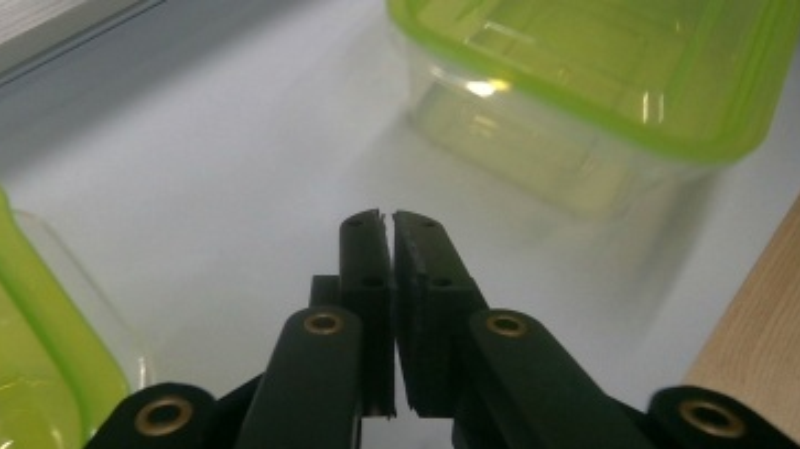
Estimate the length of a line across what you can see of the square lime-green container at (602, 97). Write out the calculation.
Real size ≈ 15.5 cm
Opposite edges: (411, 107), (774, 107)
Apparent size = 774 - 411 = 363 px
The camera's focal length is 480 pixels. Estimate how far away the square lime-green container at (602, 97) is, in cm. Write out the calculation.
Distance from the camera = focal length · real size / apparent size = 480 · 15.5 / 363 = 20.5 cm
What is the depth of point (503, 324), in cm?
7.9
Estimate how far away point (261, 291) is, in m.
0.15
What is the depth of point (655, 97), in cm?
20.1
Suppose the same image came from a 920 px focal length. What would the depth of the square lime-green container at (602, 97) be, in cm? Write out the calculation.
Distance from the camera = focal length · real size / apparent size = 920 · 15.5 / 363 = 39.3 cm
